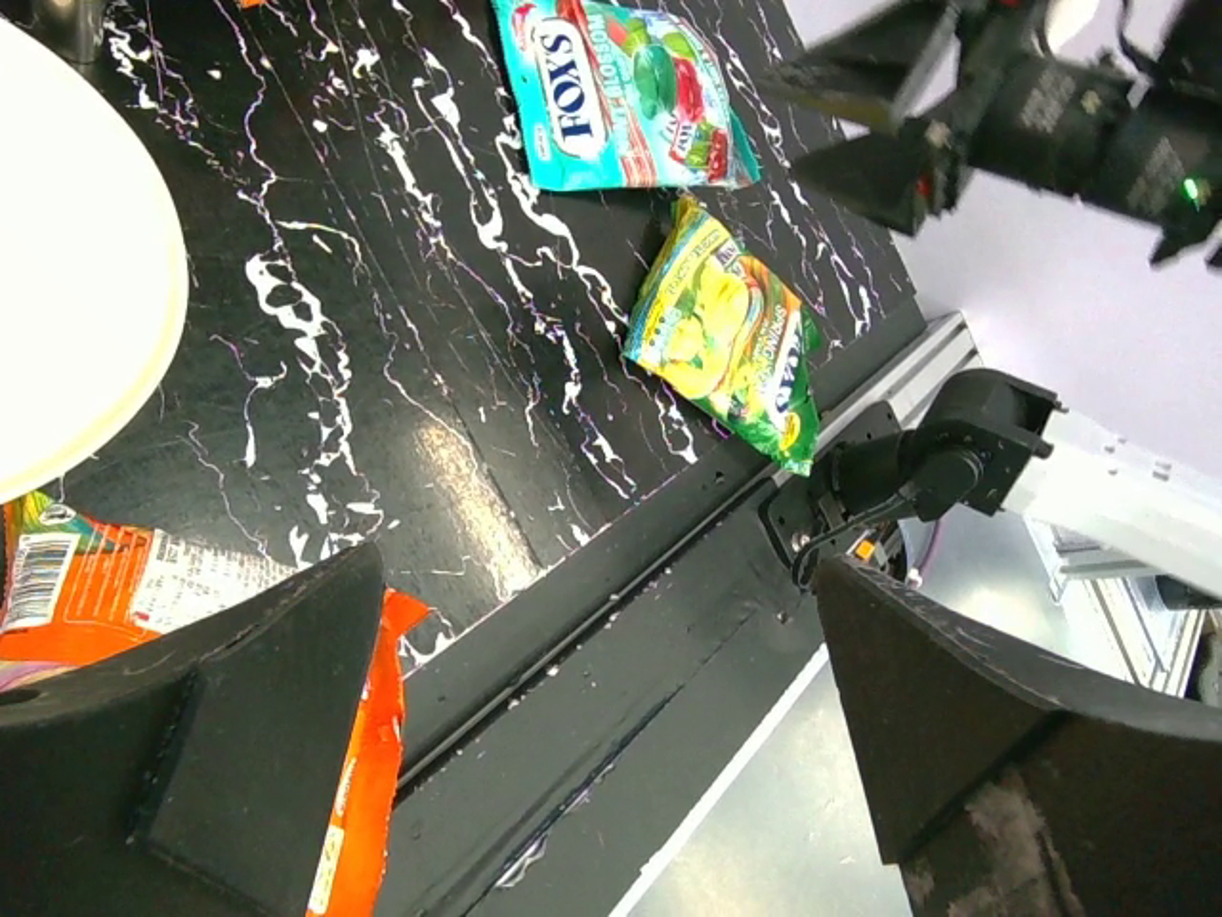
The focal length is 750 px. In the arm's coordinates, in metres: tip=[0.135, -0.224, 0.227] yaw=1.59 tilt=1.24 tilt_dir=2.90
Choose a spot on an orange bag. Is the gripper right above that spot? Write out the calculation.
Orange bag: pixel (96, 591)
Spot straight below the gripper: (295, 619)
Error right in the image ≈ -0.075 m
Error up in the image ≈ 0.002 m
Image right, in the arm's axes = (cos(yaw), sin(yaw)) = (cos(1.59), sin(1.59)) = (-0.019, 1.000)
Image up, in the arm's axes = (-sin(yaw), cos(yaw)) = (-1.000, -0.019)
Move = error right * image right + error up * image up = -0.075 * (-0.019, 1.000) + 0.002 * (-1.000, -0.019) = (-0.001, -0.075) m
Goal = tip + move = (0.135, -0.224) + (-0.001, -0.075) = (0.134, -0.299) m
Length of the move = sqrt((-0.001)^2 + (-0.075)^2) = 0.075 m
Lined up (within 0.02 m)? 0.075 >= 0.02, so no
